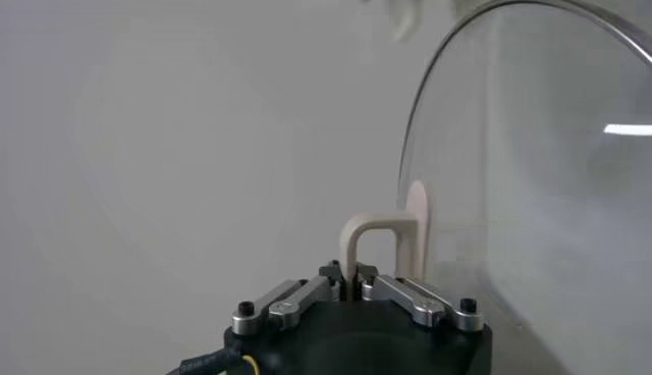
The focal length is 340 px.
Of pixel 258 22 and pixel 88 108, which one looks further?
pixel 88 108

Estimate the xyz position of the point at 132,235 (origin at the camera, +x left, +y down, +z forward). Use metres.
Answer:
(0.385, 0.089, 0.651)

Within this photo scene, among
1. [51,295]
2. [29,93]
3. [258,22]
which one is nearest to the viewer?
[258,22]

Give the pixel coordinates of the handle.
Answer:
(385, 239)

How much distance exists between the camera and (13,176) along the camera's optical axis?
644 millimetres

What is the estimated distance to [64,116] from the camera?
622 mm

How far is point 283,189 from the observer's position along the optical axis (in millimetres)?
620

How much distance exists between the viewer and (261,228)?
0.636 metres

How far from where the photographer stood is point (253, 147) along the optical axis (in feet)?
1.995

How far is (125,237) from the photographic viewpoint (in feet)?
2.143

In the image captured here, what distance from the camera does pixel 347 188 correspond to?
61.6 cm

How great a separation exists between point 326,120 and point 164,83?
0.988ft

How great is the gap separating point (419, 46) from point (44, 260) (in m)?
0.832

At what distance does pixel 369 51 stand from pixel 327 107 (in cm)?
11.8

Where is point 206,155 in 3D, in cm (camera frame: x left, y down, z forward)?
(22.6, -6.5, 61.5)

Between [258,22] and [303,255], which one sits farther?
[303,255]

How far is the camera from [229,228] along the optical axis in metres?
0.639

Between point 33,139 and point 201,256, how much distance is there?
1.268ft
